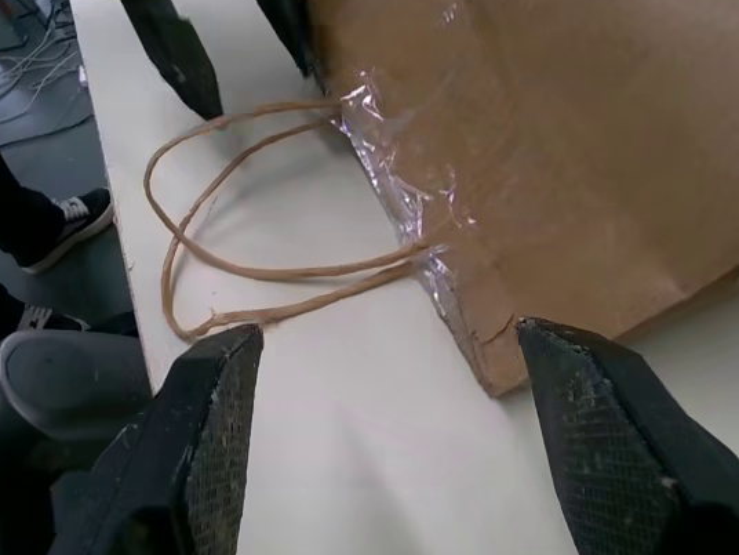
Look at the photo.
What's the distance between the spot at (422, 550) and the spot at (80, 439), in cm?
about 26.8 cm
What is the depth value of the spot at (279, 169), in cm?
about 24.8 cm
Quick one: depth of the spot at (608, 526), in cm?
about 7.0 cm
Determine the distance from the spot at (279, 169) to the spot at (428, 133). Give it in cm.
about 7.6 cm
